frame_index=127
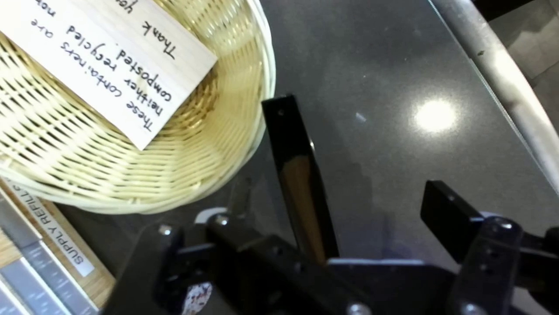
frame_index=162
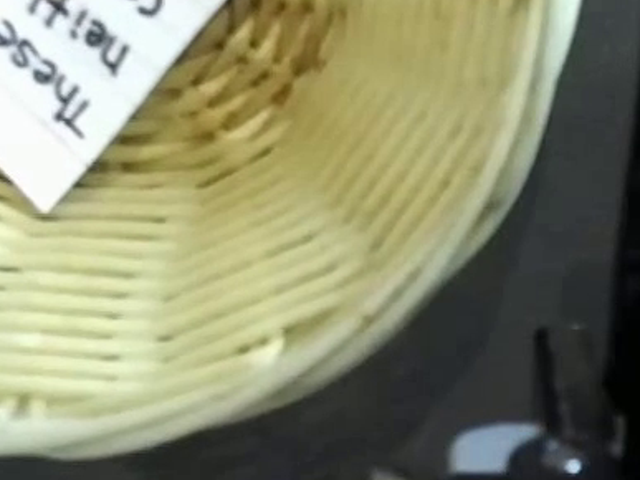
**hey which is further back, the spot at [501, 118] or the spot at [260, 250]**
The spot at [260, 250], by depth.

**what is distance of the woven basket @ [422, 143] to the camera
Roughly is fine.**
Depth: 0.17 m.

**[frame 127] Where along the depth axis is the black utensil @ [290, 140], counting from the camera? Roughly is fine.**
Close to 0.16 m.

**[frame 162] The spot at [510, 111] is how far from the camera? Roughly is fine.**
It's about 0.15 m away.

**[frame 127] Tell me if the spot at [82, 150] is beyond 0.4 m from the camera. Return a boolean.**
false

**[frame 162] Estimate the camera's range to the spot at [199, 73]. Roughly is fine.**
It's 0.21 m away.

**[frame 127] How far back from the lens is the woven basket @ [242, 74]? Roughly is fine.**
I'd say 0.18 m.

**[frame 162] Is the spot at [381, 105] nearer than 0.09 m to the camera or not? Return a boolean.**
false

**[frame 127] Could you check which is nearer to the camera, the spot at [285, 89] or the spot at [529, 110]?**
Should be the spot at [285, 89].

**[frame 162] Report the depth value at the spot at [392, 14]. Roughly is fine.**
I'd estimate 0.19 m.

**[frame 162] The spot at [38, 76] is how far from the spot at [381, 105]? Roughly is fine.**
Around 0.06 m, point to point.

